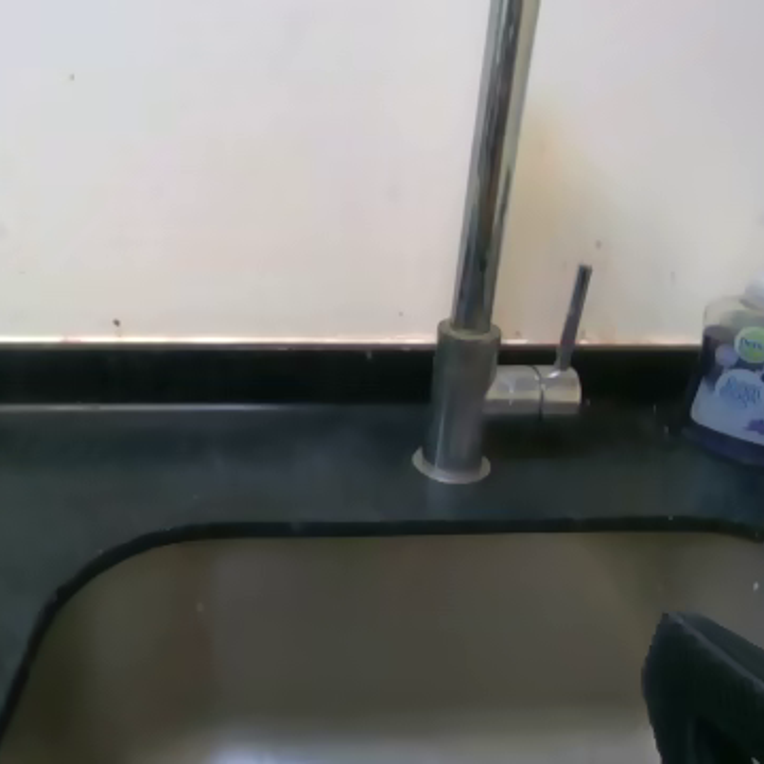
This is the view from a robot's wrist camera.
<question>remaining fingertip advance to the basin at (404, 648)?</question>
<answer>21.9 centimetres</answer>
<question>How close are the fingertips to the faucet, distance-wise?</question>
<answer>32.4 centimetres</answer>
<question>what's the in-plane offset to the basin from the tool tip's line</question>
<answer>right by 5.3 centimetres, then down by 25.9 centimetres</answer>
